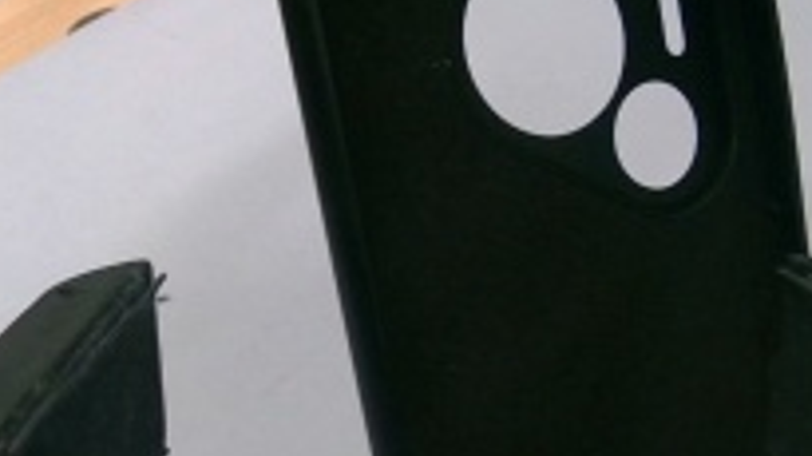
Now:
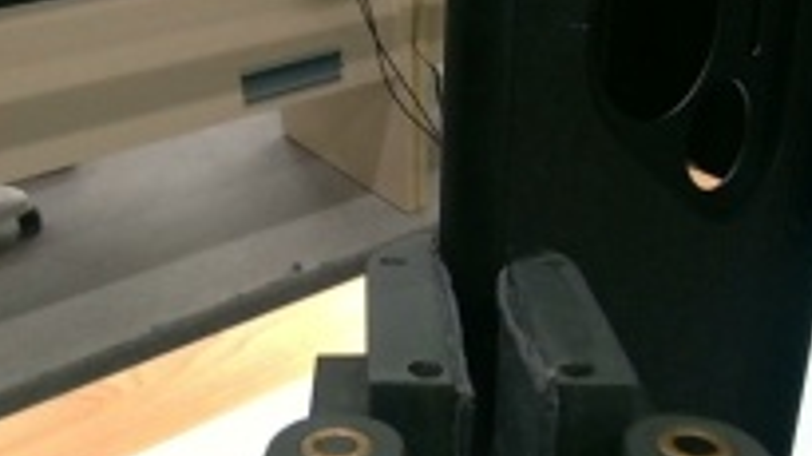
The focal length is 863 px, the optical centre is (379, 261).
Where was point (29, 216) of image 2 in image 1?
out of view
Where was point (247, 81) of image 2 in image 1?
out of view
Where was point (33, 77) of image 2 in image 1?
out of view
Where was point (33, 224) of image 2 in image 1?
out of view
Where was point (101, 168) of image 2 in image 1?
out of view
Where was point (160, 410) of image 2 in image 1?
out of view
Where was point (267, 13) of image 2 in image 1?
out of view
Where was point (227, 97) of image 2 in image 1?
out of view
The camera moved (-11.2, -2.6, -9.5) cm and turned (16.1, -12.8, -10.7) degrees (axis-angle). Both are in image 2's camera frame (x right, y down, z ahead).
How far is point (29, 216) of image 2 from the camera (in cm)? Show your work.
Match in image 1: out of view, so can't triangulate
Depth ≈ 191.2 cm
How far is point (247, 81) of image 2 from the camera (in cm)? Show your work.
Match in image 1: out of view, so can't triangulate
Depth ≈ 157.6 cm
